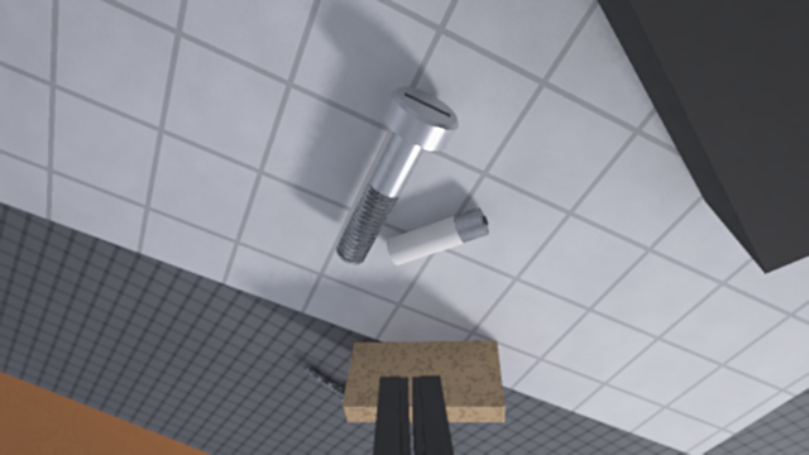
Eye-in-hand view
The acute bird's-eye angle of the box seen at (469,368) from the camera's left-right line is 5 degrees.
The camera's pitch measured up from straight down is 35 degrees.
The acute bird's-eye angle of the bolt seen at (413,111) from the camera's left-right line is 65 degrees.
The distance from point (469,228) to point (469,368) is 9.3 cm.
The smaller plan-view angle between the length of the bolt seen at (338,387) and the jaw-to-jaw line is 48 degrees.
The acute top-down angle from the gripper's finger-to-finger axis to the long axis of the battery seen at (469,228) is 25 degrees.
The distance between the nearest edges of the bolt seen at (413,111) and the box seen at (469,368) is 7.7 cm.
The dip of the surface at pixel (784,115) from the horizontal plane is 0 degrees.
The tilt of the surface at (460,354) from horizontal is 90 degrees.
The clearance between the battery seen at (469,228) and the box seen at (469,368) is 6.9 cm.
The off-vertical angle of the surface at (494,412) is 88 degrees.
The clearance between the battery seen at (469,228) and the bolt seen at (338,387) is 11.0 cm.
